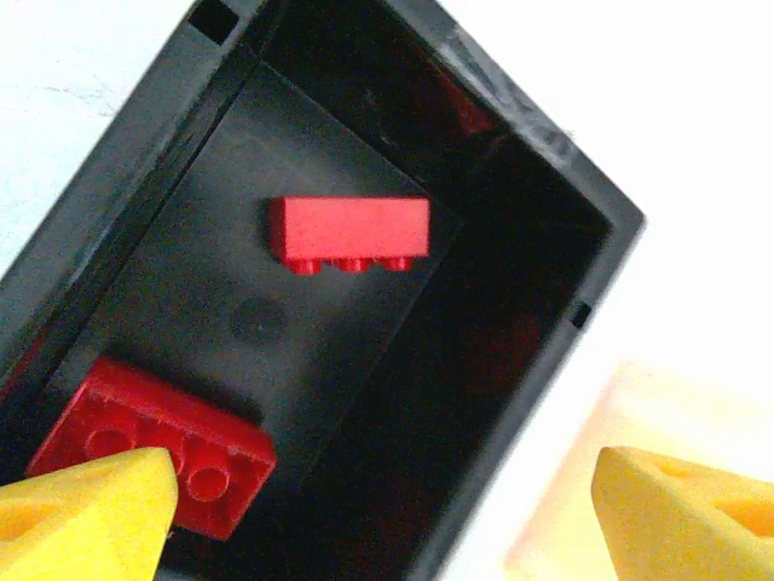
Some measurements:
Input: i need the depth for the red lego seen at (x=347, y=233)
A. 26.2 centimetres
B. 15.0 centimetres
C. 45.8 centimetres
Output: B
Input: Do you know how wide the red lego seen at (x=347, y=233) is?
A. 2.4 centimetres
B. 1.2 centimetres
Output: A
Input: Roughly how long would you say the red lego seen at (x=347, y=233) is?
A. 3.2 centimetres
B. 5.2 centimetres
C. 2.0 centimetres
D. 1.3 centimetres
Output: B
